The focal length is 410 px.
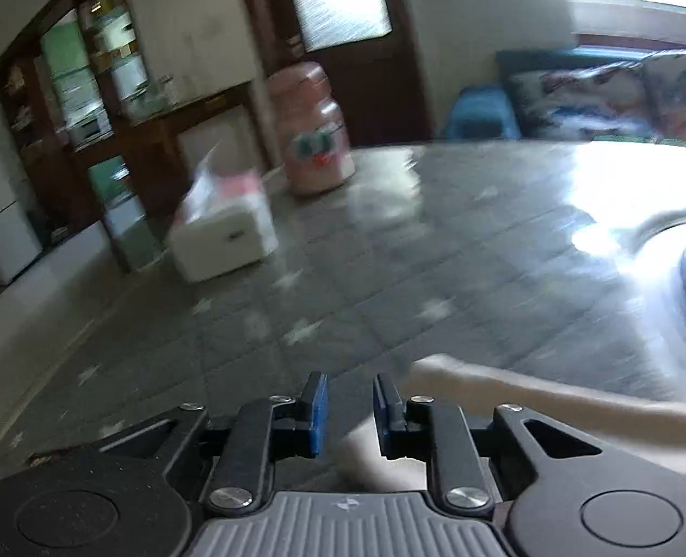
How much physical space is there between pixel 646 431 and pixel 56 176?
4181 millimetres

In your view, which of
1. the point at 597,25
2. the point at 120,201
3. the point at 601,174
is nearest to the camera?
the point at 601,174

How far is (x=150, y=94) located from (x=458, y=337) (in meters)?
2.427

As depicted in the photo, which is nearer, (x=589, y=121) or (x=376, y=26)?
(x=589, y=121)

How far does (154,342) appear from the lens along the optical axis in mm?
287

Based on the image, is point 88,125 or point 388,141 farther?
point 88,125

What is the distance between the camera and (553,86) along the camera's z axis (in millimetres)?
1364

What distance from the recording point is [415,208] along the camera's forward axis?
0.374 m

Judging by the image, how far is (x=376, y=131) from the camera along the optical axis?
2122 mm

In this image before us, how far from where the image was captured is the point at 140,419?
222 millimetres

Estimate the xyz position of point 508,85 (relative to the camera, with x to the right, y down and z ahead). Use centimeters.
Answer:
(70.8, -83.3, 149.4)

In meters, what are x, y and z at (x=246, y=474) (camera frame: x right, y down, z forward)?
(-0.018, 0.036, 0.067)

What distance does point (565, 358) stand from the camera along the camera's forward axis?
0.189 m

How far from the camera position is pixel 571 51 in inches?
54.20

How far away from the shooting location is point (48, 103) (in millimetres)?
2779

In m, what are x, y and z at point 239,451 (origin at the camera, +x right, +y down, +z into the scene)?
(-0.021, 0.035, 0.076)

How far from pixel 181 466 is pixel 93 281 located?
291.4 centimetres

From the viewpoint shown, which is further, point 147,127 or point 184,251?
point 147,127

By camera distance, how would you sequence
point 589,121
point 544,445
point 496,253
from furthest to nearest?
point 589,121, point 496,253, point 544,445

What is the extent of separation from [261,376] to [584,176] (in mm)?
368

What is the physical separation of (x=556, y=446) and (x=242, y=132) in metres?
2.308

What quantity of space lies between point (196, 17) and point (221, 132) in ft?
2.469

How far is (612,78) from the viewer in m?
1.251
